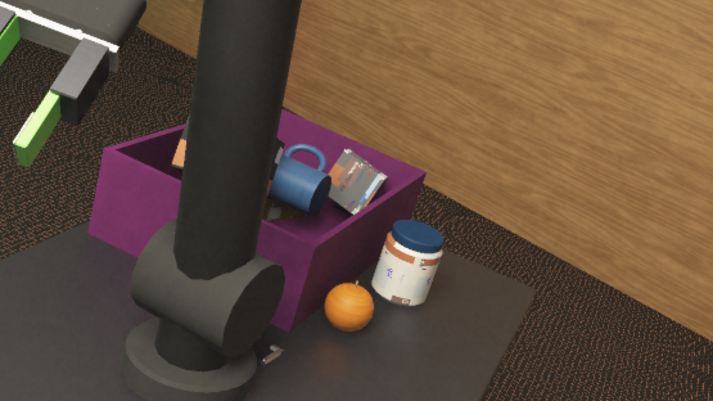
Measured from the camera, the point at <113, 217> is one hundred fifteen centimetres away.
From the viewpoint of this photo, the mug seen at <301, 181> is one hundred twenty-nine centimetres away.
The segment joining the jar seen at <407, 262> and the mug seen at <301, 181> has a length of twenty centimetres.
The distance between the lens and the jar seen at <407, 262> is one hundred twenty centimetres.
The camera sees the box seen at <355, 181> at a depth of one hundred thirty-nine centimetres.
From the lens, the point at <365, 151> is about one hundred forty-two centimetres away.
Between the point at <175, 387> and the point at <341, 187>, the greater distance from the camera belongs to the point at <341, 187>.
